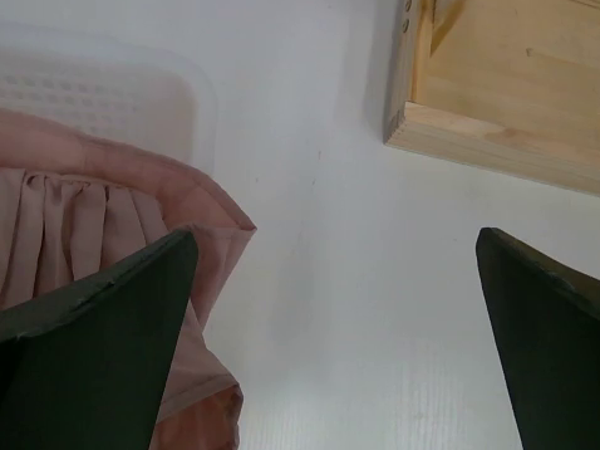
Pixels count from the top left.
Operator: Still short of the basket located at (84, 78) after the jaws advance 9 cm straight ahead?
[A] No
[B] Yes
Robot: [B]
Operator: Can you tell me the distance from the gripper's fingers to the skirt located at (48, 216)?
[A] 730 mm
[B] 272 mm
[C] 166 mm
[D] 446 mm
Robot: [C]
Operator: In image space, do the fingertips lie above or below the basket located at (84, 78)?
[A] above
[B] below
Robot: [B]
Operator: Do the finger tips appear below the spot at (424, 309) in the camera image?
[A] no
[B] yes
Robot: [A]
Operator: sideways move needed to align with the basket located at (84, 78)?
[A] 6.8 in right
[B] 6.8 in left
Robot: [B]
